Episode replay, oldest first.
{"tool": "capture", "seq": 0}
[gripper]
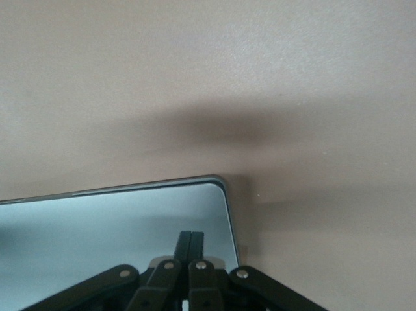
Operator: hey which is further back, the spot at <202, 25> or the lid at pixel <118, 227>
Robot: The lid at pixel <118, 227> sits farther back.
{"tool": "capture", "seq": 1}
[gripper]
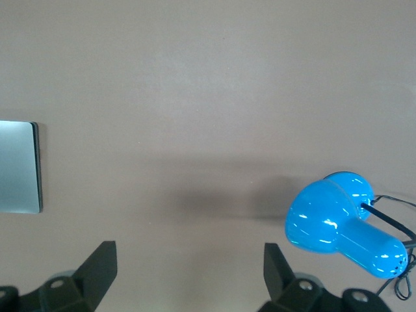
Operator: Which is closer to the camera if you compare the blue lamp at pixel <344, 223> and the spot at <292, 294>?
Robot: Looks like the spot at <292, 294>.
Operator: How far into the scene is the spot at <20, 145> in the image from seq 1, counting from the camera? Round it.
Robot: It's about 55 cm away.
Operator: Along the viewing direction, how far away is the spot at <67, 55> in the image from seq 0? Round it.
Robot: About 18 cm from the camera.
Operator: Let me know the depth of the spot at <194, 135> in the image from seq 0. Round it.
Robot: Around 18 cm.
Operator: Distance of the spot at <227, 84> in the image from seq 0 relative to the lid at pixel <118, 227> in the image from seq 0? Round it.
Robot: About 14 cm apart.
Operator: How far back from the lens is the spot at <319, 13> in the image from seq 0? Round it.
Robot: Maybe 15 cm.
